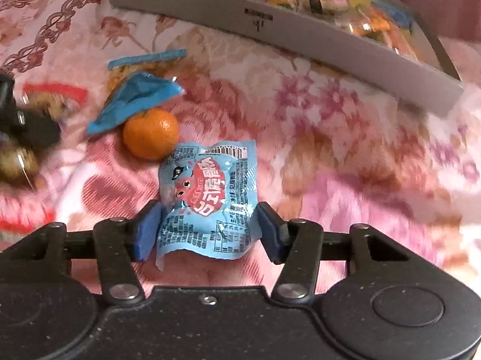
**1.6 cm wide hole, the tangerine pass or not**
no

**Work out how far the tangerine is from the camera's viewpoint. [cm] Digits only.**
17.8

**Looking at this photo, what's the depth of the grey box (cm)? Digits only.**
17.2

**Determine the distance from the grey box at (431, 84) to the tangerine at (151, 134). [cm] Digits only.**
21.6

